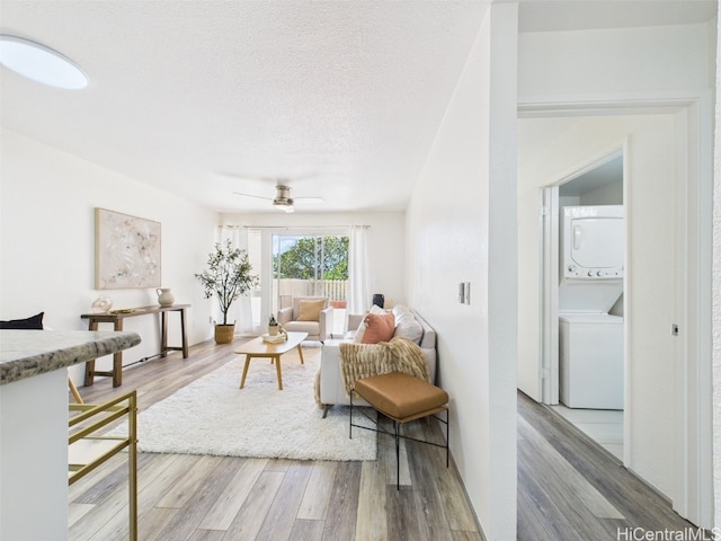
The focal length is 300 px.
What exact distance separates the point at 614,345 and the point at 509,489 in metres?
2.16

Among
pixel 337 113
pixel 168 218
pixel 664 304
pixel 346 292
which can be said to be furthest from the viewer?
pixel 346 292

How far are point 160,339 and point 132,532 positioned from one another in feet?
13.0

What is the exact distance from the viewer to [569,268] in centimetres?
278

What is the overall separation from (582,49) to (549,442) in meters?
2.49

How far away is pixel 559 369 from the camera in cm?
282

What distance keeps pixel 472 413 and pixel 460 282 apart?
0.72 m

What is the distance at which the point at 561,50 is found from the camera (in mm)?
1490

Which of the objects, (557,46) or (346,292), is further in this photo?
(346,292)

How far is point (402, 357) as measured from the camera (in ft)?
7.74

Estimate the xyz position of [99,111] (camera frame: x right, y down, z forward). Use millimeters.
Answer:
(-1906, -1165, 2170)

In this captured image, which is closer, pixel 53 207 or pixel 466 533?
pixel 466 533

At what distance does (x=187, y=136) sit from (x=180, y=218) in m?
2.63

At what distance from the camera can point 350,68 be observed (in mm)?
1678

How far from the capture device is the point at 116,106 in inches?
82.5

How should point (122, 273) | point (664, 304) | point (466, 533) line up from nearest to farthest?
point (466, 533)
point (664, 304)
point (122, 273)

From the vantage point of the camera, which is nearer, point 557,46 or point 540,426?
point 557,46

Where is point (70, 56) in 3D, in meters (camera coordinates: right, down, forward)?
(-1.58, -1.16, 1.62)

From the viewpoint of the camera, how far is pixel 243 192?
14.1 ft

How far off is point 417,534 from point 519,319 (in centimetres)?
231

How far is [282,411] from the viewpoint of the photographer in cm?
261

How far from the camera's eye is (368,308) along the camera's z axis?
553 cm

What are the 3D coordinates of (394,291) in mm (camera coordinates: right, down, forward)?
(656, 398, 5672)
